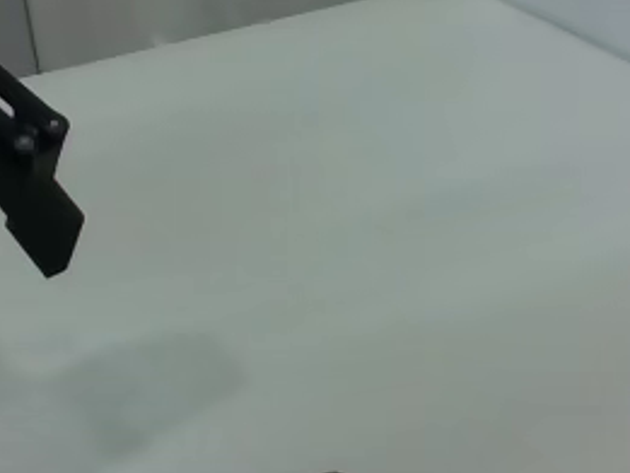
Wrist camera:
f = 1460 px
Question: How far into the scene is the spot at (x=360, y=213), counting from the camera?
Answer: 24.3 in

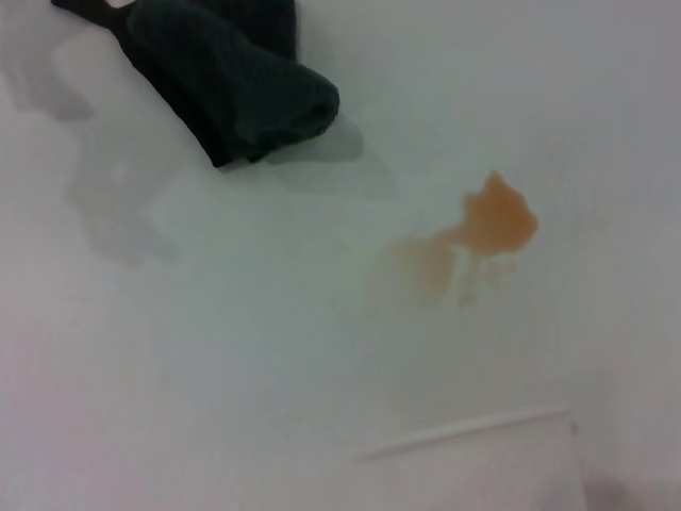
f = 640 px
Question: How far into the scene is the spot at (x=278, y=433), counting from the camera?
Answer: 9.6 in

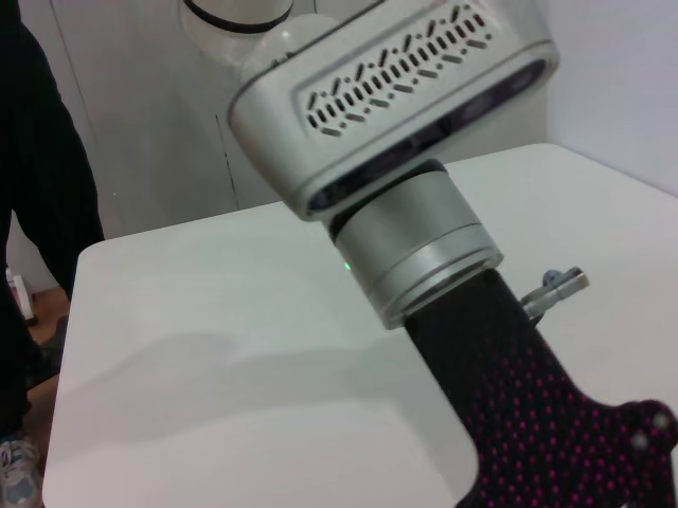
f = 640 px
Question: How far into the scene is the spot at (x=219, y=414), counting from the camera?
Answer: 17.2 in

